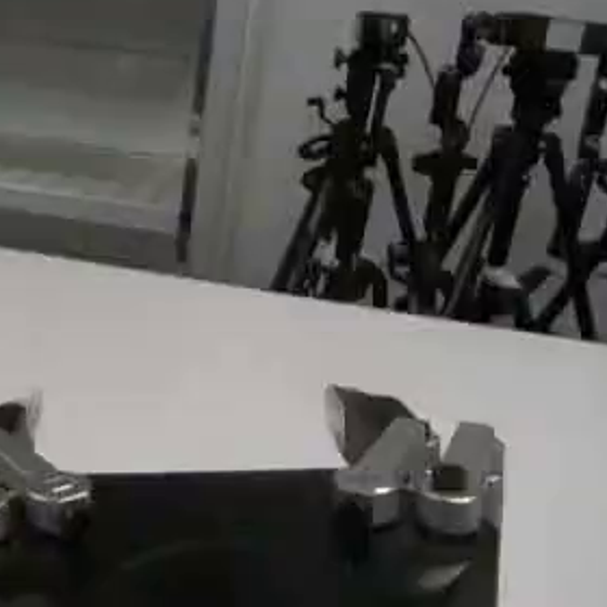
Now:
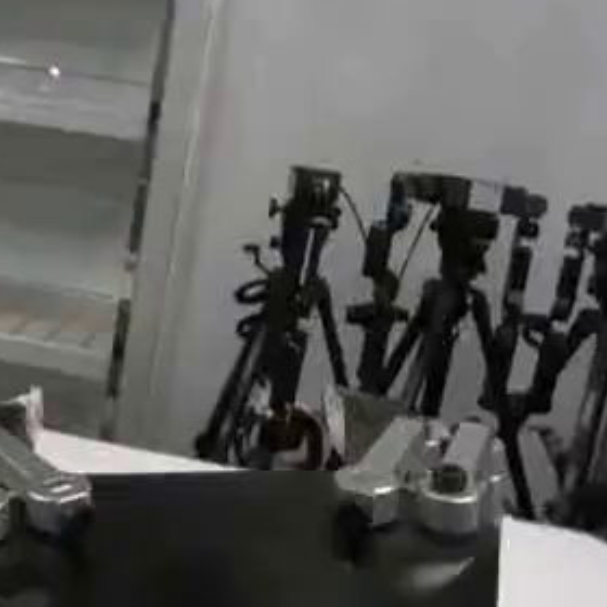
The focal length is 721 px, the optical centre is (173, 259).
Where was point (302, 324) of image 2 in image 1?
[368, 173]
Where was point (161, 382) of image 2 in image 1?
[228, 241]
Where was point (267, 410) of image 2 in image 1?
[333, 262]
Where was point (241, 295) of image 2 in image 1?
[305, 151]
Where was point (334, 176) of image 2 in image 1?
[402, 20]
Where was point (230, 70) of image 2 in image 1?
out of view
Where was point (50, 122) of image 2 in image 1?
out of view
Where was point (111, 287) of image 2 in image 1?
[177, 147]
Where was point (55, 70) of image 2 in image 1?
out of view
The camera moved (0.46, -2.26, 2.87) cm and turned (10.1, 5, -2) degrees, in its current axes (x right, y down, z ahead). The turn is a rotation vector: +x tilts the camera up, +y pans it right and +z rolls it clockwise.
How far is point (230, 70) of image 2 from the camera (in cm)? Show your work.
In image 1: out of view, so can't triangulate
Depth ≈ 155.4 cm
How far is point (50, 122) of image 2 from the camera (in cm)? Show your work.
In image 1: out of view, so can't triangulate
Depth ≈ 107.5 cm
